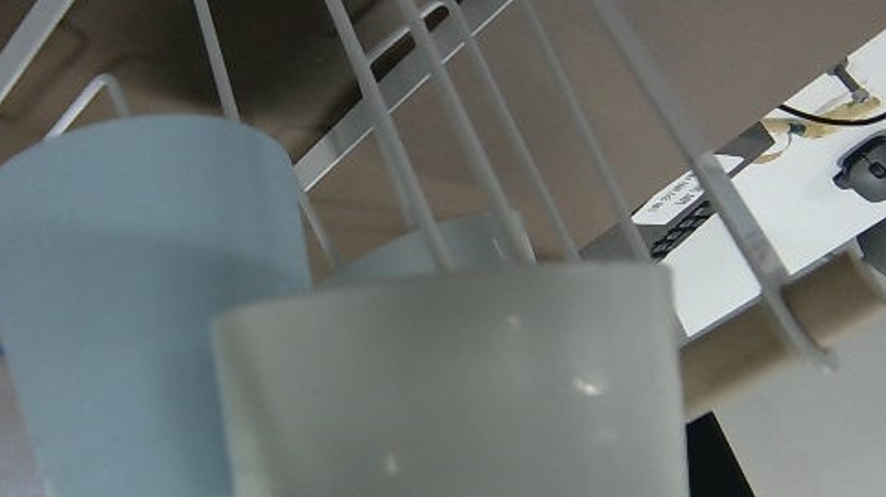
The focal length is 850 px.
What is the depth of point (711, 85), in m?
0.422
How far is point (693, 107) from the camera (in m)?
0.433
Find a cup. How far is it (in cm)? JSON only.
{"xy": [455, 444], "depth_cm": 10.3}
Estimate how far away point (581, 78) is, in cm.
37.7
